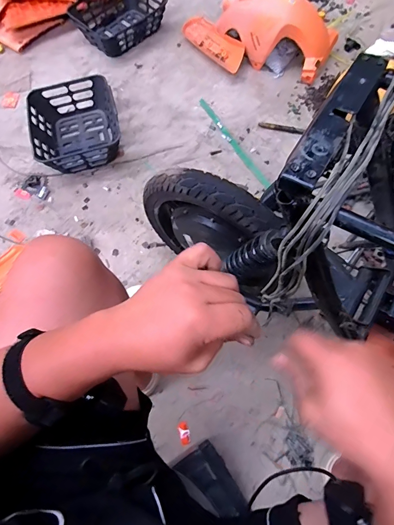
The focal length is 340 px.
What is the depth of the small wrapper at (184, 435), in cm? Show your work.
Opposite edges: (181, 421), (187, 445)
Actual span: about 5.8 cm
Apparent span = sqrt((187 - 181)^2 + (445 - 421)^2) = 25 px
Depth = focal length * actual span / apparent span = 340 * 5.8 / 25 = 78.9 cm
